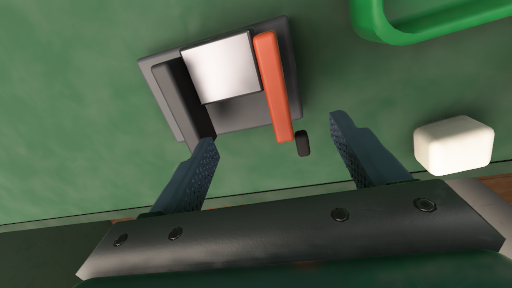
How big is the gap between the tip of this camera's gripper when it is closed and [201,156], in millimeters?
52

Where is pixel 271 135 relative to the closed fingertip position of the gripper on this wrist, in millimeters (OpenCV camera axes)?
(7, -4, 77)

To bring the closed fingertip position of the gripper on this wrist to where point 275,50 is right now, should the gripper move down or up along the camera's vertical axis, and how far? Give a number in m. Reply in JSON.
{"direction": "up", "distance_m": 0.050}

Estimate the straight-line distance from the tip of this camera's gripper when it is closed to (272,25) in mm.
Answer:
88

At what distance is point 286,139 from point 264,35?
0.07 meters

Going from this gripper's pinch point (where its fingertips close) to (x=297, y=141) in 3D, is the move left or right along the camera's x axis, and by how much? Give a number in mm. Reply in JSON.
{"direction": "right", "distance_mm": 21}

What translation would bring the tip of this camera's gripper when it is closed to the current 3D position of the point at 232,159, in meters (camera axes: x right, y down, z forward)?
(-0.040, 0.025, 0.099)

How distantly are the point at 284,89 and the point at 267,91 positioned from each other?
0.037ft

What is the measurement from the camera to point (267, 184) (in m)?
0.27

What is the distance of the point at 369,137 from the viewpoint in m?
0.10

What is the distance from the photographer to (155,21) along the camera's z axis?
0.596 ft

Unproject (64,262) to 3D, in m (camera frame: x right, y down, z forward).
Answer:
(-1.190, 0.737, 1.265)

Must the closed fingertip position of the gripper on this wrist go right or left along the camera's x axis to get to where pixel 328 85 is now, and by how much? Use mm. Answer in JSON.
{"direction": "right", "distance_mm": 59}

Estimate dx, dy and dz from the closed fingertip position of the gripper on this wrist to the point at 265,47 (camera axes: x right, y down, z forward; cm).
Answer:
(-0.5, -5.2, -3.1)

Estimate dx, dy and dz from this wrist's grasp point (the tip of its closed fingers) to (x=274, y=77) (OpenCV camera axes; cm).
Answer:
(0.1, -3.7, -2.3)

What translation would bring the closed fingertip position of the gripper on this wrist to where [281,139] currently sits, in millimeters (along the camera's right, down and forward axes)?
(8, 2, -1)

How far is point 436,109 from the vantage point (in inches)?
7.80

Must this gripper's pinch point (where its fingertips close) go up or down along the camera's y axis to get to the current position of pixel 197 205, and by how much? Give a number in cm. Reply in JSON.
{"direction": "down", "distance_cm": 4.0}

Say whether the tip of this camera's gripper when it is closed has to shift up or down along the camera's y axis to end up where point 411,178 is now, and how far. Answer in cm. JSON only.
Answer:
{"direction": "down", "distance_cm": 1.8}

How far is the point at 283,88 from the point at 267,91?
1.1 centimetres
